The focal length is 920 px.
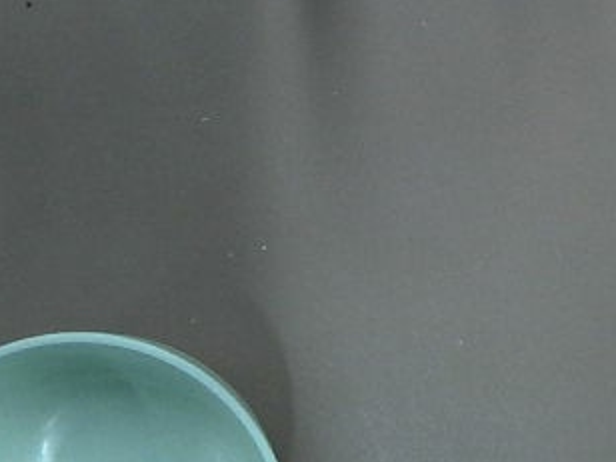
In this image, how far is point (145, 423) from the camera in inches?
13.85

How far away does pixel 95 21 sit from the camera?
347 mm

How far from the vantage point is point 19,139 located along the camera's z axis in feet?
1.158

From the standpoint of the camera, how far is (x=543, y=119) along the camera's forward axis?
0.337 m

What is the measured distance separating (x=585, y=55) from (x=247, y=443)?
7.28 inches

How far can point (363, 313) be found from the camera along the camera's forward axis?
349 mm

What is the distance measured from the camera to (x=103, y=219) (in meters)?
0.353

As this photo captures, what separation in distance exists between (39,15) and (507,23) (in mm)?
173

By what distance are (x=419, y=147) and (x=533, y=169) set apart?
0.143 feet

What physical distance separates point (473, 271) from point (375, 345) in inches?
1.82

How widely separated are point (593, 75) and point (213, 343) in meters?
0.174

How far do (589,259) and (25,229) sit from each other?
0.691 feet

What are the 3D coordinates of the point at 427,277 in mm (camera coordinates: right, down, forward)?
(45, 17, 346)

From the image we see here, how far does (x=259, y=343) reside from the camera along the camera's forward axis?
0.353 meters

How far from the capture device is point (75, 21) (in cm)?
34.7

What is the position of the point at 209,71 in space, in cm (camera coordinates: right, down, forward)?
(-3.7, -6.0, 34.5)

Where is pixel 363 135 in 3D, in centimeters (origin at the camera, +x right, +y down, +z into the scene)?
(2.0, -3.6, 34.3)

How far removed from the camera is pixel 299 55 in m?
0.342
